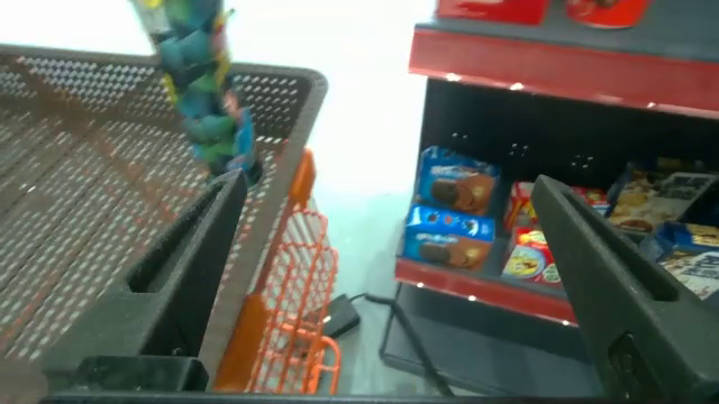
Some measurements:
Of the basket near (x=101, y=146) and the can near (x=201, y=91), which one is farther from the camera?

basket

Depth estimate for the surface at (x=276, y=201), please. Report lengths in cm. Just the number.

26.8

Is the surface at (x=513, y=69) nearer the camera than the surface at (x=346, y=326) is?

Yes.

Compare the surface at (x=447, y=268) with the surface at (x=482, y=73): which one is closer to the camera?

surface at (x=482, y=73)

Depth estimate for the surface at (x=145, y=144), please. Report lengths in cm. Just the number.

42.8

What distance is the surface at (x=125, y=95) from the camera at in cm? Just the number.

43.6

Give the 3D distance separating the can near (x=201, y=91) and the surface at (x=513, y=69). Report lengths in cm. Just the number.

26.4

